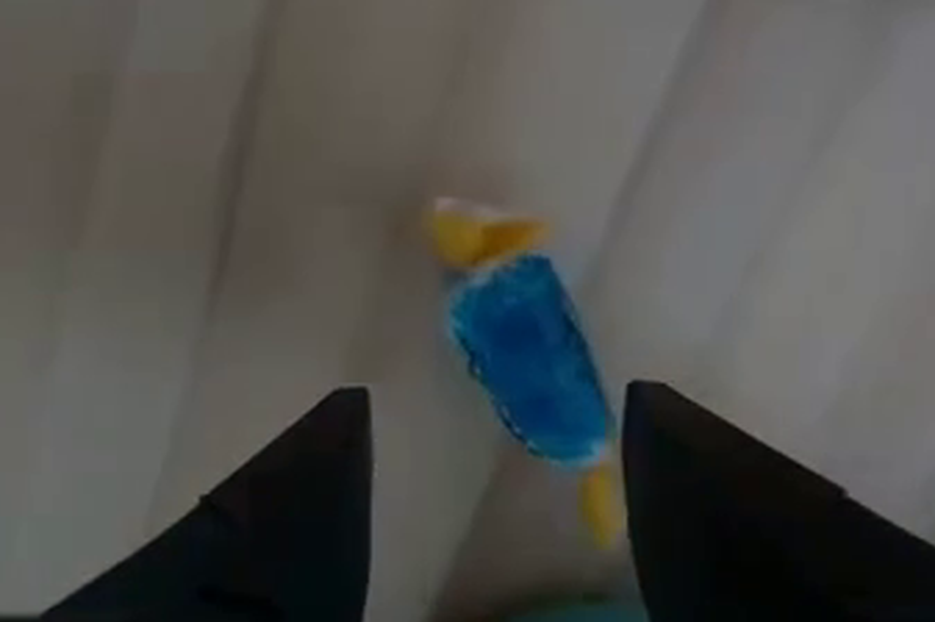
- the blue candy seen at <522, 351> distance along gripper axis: 0.017 m
